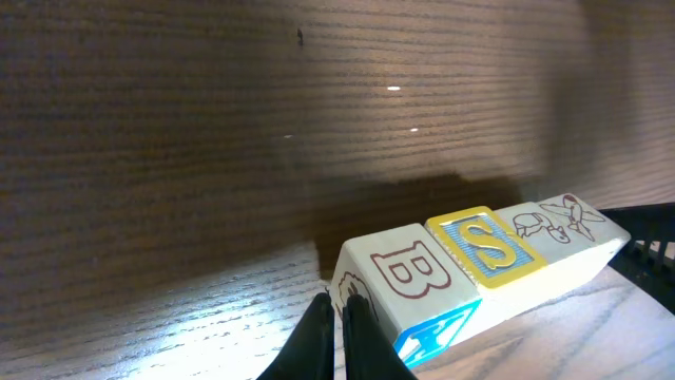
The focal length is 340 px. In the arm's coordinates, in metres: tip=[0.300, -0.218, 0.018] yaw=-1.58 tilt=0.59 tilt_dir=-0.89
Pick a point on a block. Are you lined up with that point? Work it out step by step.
Block: pixel (397, 269)
Going straight down, the gripper lands at: (301, 280)
Offset right in the image ≈ 0.016 m
Offset up in the image ≈ 0.011 m
Image right, in the arm's axes = (cos(yaw), sin(yaw)) = (cos(-1.58), sin(-1.58)) = (-0.009, -1.000)
Image up, in the arm's axes = (-sin(yaw), cos(yaw)) = (1.000, -0.009)
Move = offset right × image right + offset up × image up = 0.016 × (-0.009, -1.000) + 0.011 × (1.000, -0.009) = (0.011, -0.016) m
Goal = tip + move = (0.300, -0.218) + (0.011, -0.016) = (0.311, -0.234) m
Length of the move = √(0.011² + (-0.016)²) = 0.019 m
Lined up (within 0.02 m)? 0.019 < 0.02, so yes
